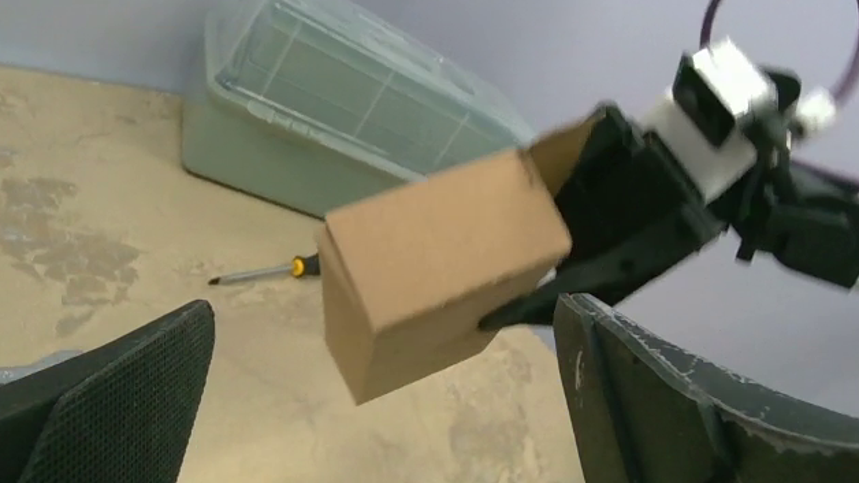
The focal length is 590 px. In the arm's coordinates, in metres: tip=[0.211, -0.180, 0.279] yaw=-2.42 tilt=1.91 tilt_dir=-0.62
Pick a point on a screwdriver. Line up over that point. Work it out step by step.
Screwdriver: at (264, 272)
Going straight down, the gripper lands: below the picture
Error right in the picture ≈ -0.002 m
Error up in the picture ≈ 0.367 m
Picture right, in the arm's axes = (cos(yaw), sin(yaw)) = (cos(-2.42), sin(-2.42)) = (-0.751, -0.661)
Picture up, in the arm's axes = (-sin(yaw), cos(yaw)) = (0.661, -0.751)
Move = error right · picture right + error up · picture up = -0.002 · (-0.751, -0.661) + 0.367 · (0.661, -0.751) = (0.244, -0.274) m
New position = tip + move = (0.211, -0.180) + (0.244, -0.274) = (0.455, -0.454) m
Distance to move = √(0.244² + (-0.274)²) = 0.367 m
Lined up before the move (within 0.02 m)? 0.367 ≥ 0.02, so no
